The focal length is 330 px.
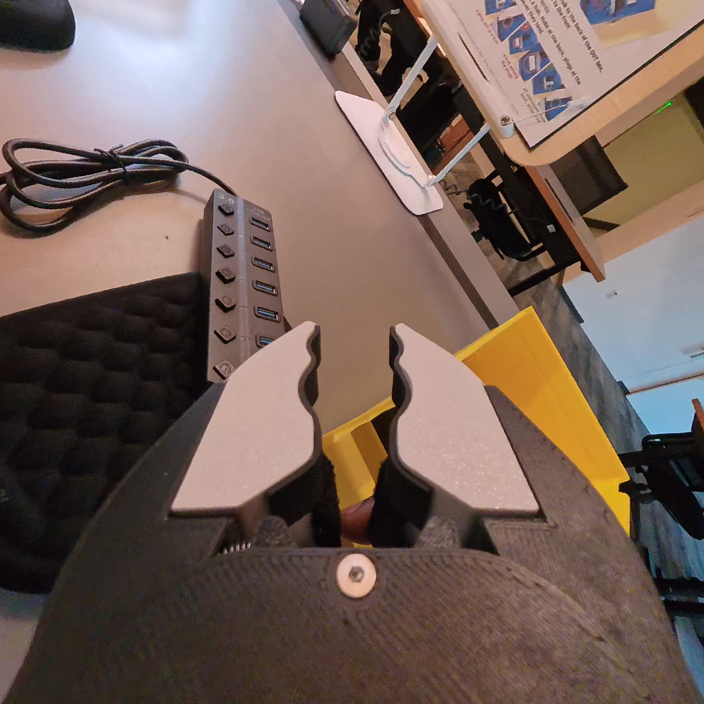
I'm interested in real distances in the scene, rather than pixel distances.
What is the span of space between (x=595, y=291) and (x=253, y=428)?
498.3 centimetres

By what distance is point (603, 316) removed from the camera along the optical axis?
159.39 inches

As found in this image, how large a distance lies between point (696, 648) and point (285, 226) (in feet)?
12.76

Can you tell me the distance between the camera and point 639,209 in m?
4.79

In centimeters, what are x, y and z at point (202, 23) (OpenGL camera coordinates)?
(-16.1, 35.4, -35.4)

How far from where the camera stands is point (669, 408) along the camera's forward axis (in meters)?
4.02

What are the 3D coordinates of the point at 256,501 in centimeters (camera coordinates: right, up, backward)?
(-1.8, -2.9, -6.5)

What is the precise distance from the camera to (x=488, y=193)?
191.1 centimetres

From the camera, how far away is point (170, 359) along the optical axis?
181 mm

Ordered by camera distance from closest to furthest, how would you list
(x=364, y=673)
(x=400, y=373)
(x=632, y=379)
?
(x=364, y=673) → (x=400, y=373) → (x=632, y=379)

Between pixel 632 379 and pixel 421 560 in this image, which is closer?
pixel 421 560

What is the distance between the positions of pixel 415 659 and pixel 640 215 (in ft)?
19.77

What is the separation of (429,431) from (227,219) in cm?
20.6

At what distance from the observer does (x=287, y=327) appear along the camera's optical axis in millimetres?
249

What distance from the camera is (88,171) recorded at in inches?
7.98

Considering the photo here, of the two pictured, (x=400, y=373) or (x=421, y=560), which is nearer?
(x=421, y=560)

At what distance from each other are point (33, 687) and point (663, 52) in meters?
0.62

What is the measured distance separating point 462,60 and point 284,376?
53.2 centimetres

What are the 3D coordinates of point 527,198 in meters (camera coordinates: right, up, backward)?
(0.843, 0.740, -1.575)

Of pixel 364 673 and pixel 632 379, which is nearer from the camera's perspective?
pixel 364 673

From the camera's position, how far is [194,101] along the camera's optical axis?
29.9 cm

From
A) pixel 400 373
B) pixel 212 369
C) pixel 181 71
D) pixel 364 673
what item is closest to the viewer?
pixel 364 673

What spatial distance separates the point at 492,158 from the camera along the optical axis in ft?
5.18
